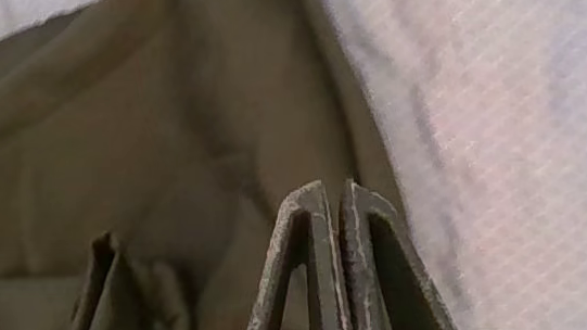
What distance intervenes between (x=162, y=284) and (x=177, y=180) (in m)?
0.056

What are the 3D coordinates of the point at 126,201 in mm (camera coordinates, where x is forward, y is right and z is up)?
(377, -91, -20)

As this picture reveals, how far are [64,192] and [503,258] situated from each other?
0.236 m

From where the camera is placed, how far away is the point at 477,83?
13.69 inches

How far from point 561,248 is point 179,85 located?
8.02 inches

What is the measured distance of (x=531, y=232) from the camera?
0.328 m

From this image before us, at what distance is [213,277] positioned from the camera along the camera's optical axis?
344 mm

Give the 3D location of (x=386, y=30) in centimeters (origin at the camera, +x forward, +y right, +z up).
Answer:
(36.9, 4.8, 6.9)

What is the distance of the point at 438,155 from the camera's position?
35.0 cm

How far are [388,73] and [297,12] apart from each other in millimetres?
58

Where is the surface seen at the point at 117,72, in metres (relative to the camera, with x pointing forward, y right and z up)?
(0.373, -0.094, 0.049)

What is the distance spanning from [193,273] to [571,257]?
0.184 m

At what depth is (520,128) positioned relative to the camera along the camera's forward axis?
0.337 m

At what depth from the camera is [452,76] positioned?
35.3cm

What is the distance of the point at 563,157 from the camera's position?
1.076 feet

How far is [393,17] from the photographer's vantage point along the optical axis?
36.8 centimetres

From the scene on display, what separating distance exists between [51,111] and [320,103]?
0.510ft

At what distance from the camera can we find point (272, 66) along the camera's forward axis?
1.089 ft
